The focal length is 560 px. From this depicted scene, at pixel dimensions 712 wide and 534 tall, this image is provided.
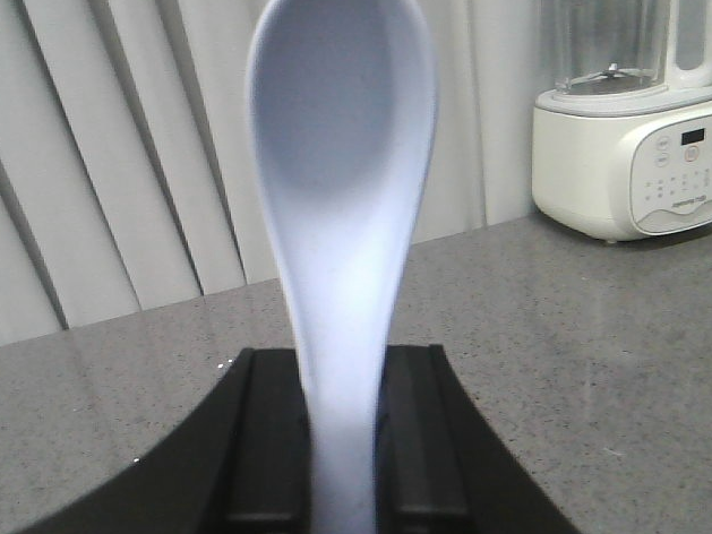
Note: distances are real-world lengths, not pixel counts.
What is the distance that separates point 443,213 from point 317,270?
715 millimetres

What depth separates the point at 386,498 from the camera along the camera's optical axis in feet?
0.263

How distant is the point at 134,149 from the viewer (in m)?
0.664

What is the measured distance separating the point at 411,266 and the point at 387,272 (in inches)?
25.44

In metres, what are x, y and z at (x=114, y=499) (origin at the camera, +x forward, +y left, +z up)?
(0.065, 0.028, -0.027)

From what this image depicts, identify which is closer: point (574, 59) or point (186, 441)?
point (186, 441)

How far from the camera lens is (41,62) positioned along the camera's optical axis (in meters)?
0.610

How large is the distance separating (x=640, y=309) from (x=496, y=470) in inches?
22.48

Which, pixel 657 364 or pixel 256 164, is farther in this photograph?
pixel 657 364

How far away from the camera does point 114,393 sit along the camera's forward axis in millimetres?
592

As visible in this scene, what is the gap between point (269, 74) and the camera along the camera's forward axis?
10.3 cm

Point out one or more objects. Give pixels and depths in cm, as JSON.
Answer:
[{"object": "spoon", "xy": [343, 222], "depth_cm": 10.7}]

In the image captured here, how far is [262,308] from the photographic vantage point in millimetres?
706

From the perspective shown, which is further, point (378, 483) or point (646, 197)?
point (646, 197)

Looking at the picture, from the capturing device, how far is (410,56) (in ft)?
0.343

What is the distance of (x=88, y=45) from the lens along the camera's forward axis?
2.012ft

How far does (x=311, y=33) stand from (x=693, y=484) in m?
0.416

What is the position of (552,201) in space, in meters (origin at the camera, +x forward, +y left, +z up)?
(0.738, -0.257, 0.085)
